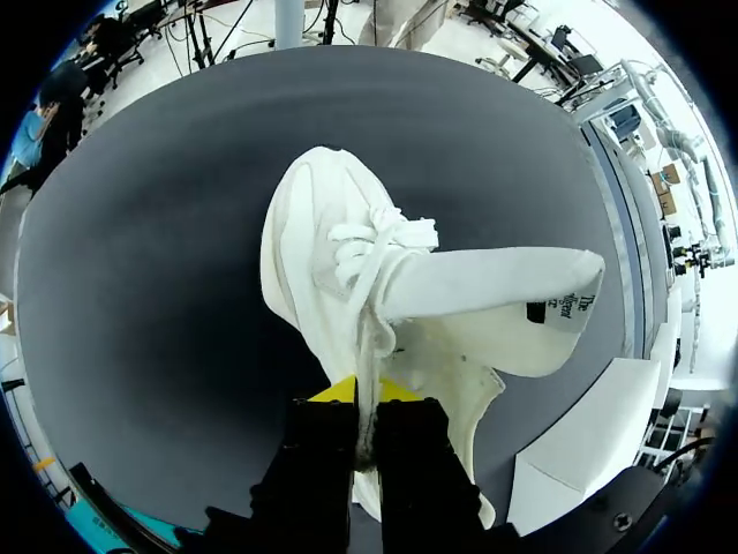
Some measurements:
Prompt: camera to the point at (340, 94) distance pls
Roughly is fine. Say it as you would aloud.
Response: twenty-four centimetres

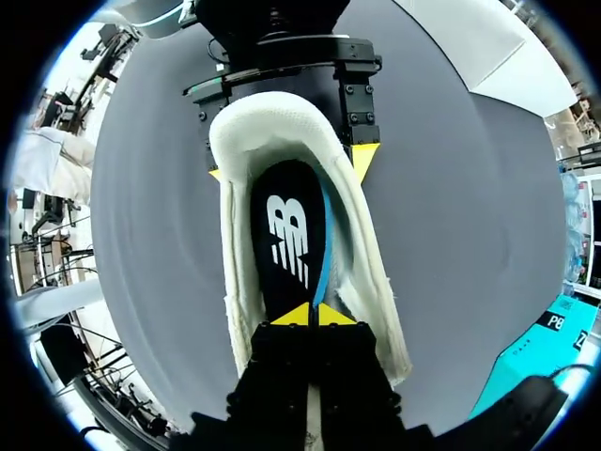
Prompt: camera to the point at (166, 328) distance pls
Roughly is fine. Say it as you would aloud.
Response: eighteen centimetres

